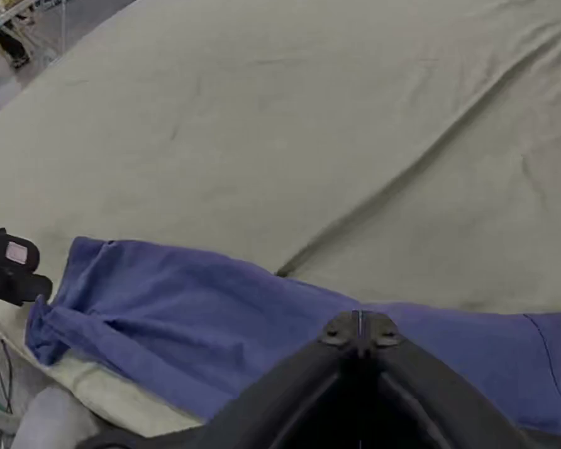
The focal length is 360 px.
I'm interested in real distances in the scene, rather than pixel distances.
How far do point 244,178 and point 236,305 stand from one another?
175mm

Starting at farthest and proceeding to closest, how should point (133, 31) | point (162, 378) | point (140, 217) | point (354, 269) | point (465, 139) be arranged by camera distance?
1. point (133, 31)
2. point (140, 217)
3. point (465, 139)
4. point (354, 269)
5. point (162, 378)

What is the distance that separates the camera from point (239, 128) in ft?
1.658

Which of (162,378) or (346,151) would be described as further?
(346,151)

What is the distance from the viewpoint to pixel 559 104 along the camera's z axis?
369mm

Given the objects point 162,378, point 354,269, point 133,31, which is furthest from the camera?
point 133,31

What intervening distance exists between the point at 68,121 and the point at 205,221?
525 mm

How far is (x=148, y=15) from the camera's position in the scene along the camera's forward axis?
108.4cm

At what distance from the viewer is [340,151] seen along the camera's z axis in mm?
424

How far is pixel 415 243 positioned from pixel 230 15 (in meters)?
0.815

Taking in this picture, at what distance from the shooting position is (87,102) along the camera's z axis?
2.402 ft

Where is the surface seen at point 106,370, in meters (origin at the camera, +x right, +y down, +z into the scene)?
(-0.152, 0.128, 0.276)

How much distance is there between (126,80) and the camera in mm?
739

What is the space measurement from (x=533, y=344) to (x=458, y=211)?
7.73 inches

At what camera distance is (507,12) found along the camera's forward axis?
1.805ft

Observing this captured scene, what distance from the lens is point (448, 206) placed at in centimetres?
33.7

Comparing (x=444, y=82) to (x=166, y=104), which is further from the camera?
(x=166, y=104)

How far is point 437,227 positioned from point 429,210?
22mm

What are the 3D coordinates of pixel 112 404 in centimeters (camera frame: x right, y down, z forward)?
(-16.6, 17.5, 30.2)

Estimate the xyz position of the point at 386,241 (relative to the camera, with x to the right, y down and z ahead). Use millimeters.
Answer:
(101, 18, 335)

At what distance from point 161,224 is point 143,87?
40.9cm

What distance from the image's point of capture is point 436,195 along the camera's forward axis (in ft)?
1.144

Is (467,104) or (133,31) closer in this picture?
(467,104)
